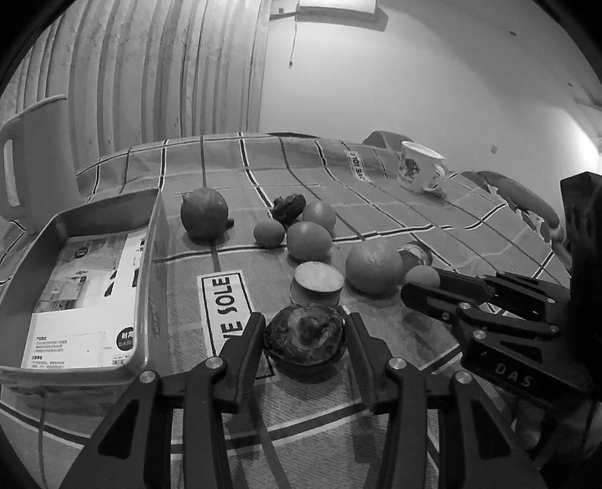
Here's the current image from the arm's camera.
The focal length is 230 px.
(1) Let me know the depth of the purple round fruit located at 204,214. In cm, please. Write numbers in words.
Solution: Nineteen centimetres.
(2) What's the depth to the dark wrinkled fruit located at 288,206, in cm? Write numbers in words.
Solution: Twenty-four centimetres.
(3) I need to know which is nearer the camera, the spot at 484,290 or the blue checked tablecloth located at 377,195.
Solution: The spot at 484,290.
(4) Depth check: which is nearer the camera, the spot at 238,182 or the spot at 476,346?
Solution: The spot at 476,346.
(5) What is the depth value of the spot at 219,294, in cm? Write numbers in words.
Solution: Sixteen centimetres.
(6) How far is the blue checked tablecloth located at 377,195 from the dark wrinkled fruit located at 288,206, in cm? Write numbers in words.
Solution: Twenty centimetres.
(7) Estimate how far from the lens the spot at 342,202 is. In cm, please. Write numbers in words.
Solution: Thirty-three centimetres.
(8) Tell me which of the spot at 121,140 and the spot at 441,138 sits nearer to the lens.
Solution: The spot at 121,140.
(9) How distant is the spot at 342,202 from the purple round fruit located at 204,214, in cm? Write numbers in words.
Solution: Twenty centimetres.
